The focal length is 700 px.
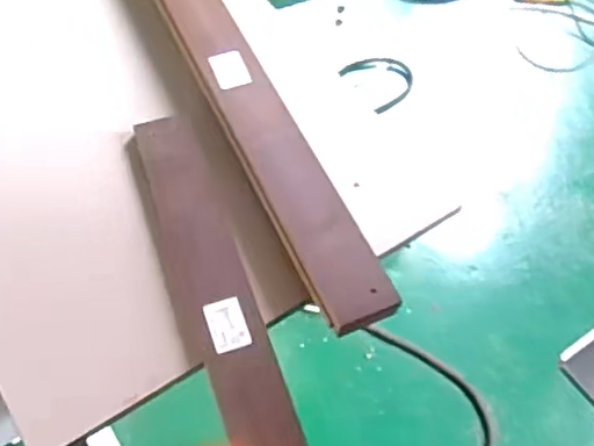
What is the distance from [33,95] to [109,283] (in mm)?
327

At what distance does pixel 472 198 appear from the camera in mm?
1927

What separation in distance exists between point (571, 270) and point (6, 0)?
1.42 metres

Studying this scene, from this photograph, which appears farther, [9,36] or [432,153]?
[432,153]

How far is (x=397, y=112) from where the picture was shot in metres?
2.07

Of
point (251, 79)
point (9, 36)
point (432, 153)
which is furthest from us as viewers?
point (432, 153)

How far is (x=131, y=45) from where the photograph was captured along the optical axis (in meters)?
1.03

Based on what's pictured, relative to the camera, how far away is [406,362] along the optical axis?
1.64 m

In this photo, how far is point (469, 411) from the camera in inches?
62.83

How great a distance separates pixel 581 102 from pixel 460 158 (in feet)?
1.39

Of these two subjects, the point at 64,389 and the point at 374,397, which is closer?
the point at 64,389

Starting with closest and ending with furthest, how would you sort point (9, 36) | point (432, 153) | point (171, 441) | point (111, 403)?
point (111, 403), point (9, 36), point (171, 441), point (432, 153)

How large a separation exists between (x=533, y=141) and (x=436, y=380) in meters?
0.78

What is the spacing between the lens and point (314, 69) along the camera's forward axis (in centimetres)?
202.5

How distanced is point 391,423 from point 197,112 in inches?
36.38

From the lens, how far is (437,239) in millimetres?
1848

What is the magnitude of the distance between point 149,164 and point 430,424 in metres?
0.97

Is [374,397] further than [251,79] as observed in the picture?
Yes

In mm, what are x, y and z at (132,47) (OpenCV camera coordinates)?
(-246, -263, 1028)

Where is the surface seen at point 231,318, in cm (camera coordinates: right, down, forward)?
(-7.6, 10.9, 79.6)

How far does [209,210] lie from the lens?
86.8 centimetres

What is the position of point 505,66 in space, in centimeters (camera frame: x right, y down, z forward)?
(63.6, -48.1, 219.8)

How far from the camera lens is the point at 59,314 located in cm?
82.8
